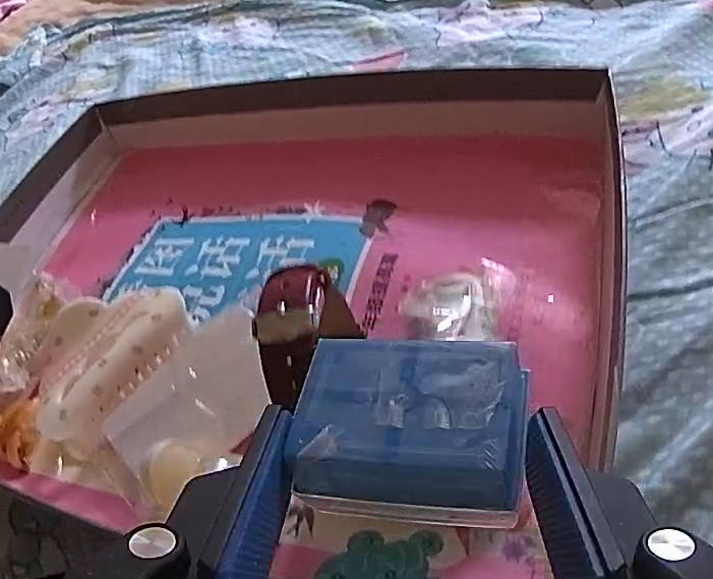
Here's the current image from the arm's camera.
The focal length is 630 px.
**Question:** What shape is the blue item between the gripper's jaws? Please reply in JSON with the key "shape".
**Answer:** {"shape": "rectangular box"}

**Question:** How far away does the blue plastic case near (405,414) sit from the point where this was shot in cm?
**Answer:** 10.9

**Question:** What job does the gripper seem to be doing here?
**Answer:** Picking up or placing a small case

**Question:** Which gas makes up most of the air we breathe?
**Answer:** Nitrogen

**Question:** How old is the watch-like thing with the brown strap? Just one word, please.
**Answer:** Unknown

